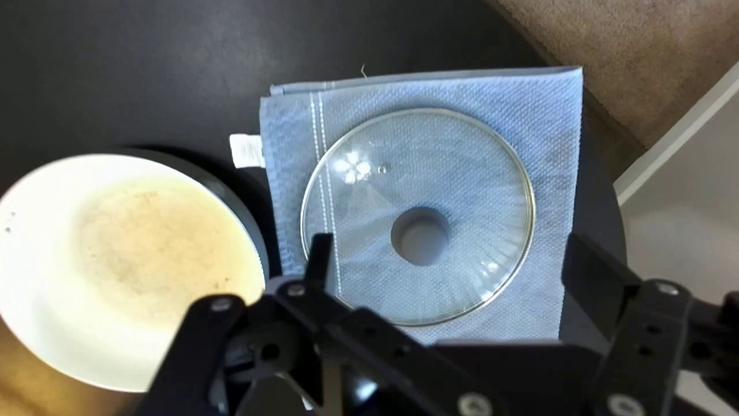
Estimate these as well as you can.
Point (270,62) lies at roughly 16.8 in from the camera.
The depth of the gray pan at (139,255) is 19.1 in.
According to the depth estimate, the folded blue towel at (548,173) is 18.5 in from the camera.
